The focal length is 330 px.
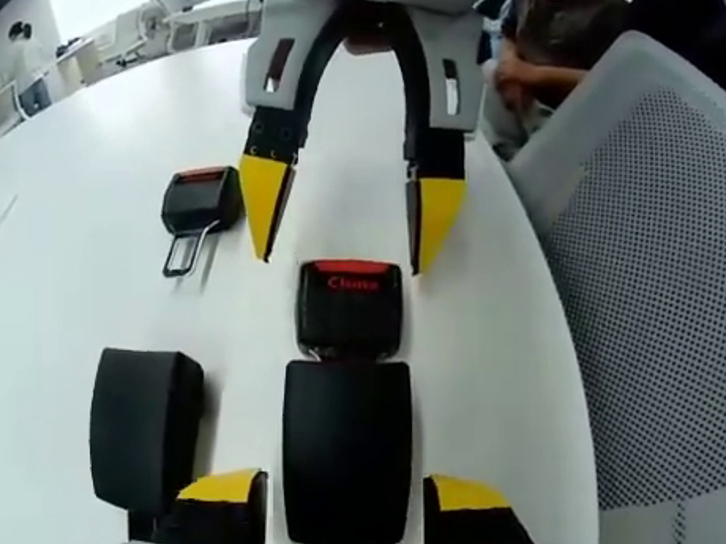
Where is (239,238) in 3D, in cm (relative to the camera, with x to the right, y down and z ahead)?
(-7.8, -2.2, 20.1)

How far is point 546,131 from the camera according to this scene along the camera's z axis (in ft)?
0.757

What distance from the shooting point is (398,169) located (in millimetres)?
247

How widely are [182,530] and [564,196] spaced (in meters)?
0.294

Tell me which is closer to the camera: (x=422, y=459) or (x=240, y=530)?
(x=240, y=530)

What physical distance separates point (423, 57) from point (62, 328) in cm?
26.4

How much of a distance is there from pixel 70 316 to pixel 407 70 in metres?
0.251

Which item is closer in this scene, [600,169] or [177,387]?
[177,387]

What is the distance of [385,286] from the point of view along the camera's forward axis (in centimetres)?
14.9

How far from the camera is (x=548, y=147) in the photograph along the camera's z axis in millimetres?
231

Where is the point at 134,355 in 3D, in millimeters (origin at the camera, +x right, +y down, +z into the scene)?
(-102, 35, 120)

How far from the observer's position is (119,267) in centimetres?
18.5

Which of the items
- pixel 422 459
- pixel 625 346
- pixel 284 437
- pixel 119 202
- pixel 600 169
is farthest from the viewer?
pixel 119 202

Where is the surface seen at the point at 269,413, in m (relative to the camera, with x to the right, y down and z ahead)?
(-0.043, 0.066, 0.141)

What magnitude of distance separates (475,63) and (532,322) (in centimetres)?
14.2

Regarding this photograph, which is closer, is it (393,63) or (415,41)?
(415,41)

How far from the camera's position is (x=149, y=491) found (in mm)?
94

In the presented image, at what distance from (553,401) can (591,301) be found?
9.3 cm

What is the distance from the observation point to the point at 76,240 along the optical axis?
0.200m

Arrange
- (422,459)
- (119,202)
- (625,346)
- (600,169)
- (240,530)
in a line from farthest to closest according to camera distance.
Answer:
(119,202) > (600,169) > (625,346) > (422,459) > (240,530)

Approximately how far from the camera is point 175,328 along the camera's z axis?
163 mm

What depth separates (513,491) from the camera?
12.3 centimetres
